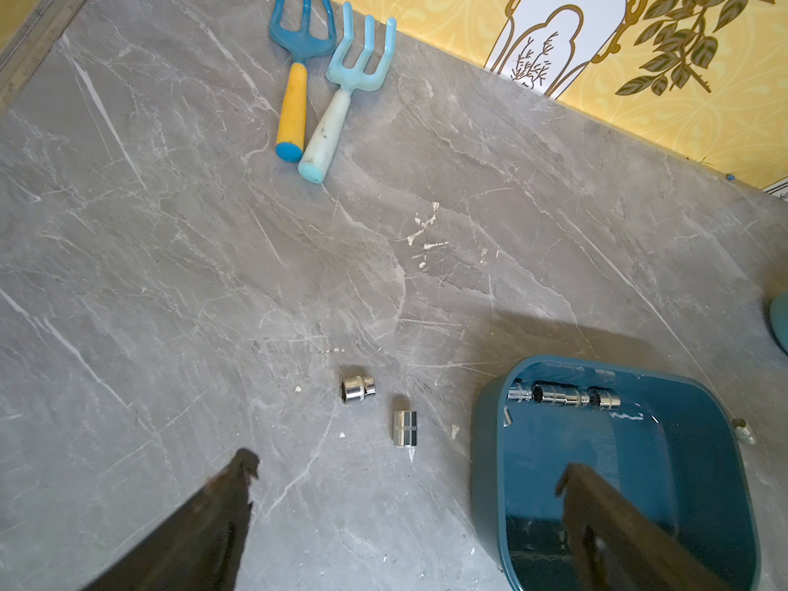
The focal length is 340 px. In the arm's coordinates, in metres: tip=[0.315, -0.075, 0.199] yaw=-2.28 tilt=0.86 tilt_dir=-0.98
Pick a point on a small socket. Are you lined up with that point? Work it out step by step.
Small socket: pixel (357, 387)
Spot straight below the gripper: (331, 444)
Offset right in the picture ≈ 0.016 m
Offset up in the picture ≈ 0.039 m
Picture right, in the arm's axes = (cos(yaw), sin(yaw)) = (cos(-2.28), sin(-2.28)) = (-0.651, -0.759)
Picture up, in the arm's axes = (-sin(yaw), cos(yaw)) = (0.759, -0.651)
Move = offset right × picture right + offset up × picture up = 0.016 × (-0.651, -0.759) + 0.039 × (0.759, -0.651) = (0.019, -0.038) m
Target = tip + move = (0.315, -0.075) + (0.019, -0.038) = (0.334, -0.113) m
Length of the move = √(0.019² + (-0.038)²) = 0.042 m
Lined up (within 0.02 m)? 0.042 ≥ 0.02, so no
